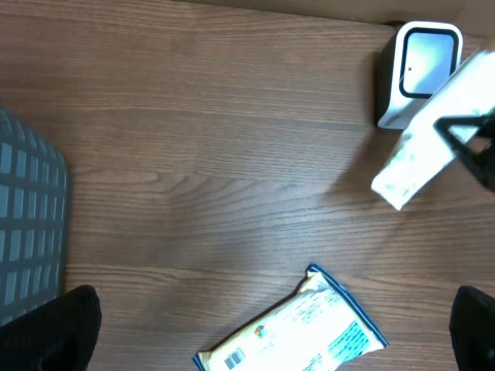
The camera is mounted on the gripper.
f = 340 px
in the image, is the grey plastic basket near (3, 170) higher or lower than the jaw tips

higher

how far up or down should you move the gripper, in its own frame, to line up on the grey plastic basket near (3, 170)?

34 mm down

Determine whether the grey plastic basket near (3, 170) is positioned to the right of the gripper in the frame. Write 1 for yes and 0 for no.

0

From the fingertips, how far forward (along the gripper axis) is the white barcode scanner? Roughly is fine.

375 mm

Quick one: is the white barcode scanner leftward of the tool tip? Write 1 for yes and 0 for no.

0

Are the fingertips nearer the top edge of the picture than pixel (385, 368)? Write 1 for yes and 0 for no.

1

